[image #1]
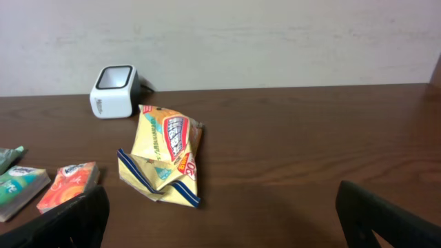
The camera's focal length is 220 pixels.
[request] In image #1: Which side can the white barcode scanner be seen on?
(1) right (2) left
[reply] (2)
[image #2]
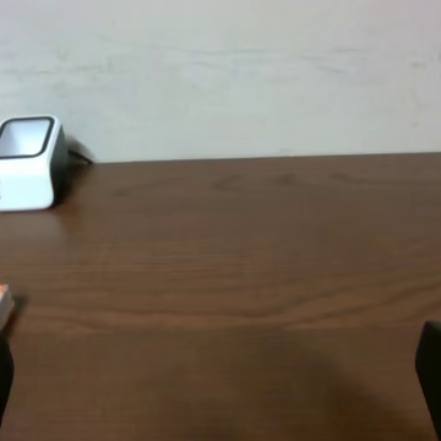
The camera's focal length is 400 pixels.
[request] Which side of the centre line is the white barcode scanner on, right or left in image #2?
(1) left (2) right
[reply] (1)
